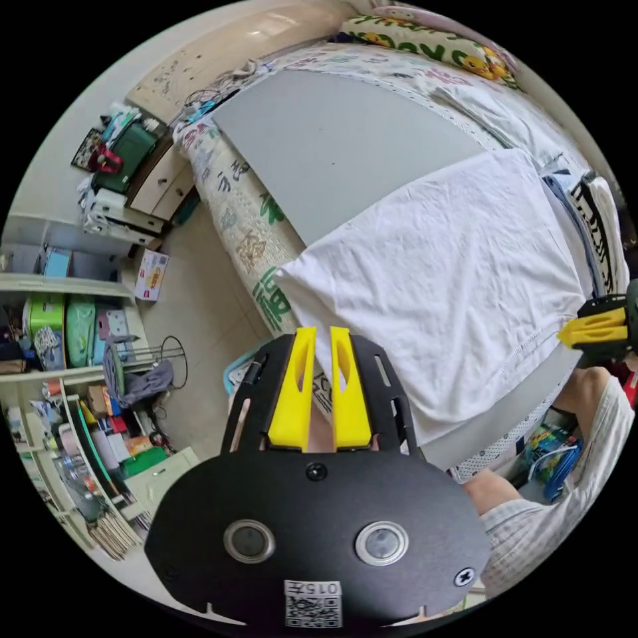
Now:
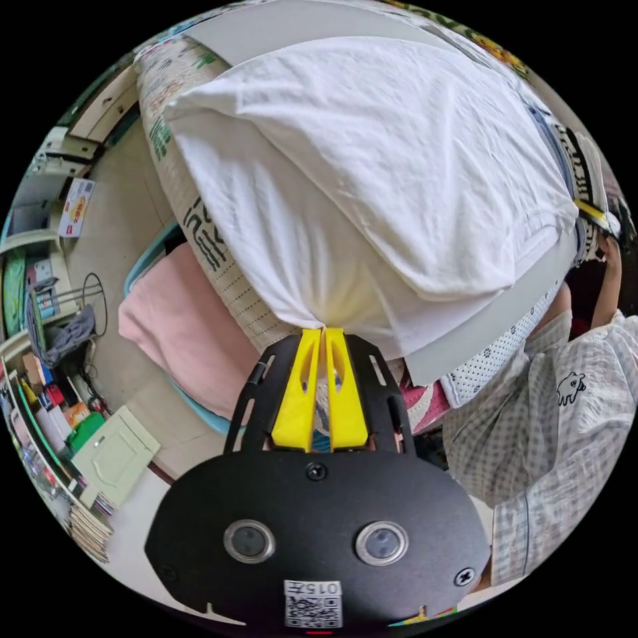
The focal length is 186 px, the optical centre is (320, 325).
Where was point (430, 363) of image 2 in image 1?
[438, 460]
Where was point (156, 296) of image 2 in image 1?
hidden
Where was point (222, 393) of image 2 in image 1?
hidden
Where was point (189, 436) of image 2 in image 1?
hidden
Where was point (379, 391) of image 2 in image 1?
on the gripper
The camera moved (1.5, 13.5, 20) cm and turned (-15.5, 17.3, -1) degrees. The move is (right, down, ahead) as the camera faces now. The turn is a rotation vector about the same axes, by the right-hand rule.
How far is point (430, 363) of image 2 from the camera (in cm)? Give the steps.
Same point in image 1: (438, 460)
Lens distortion: too large to triangulate
Depth by eye ≈ 16.7 cm
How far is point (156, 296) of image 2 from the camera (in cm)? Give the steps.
Same point in image 1: hidden, so can't triangulate
Depth by eye ≈ 28.3 cm
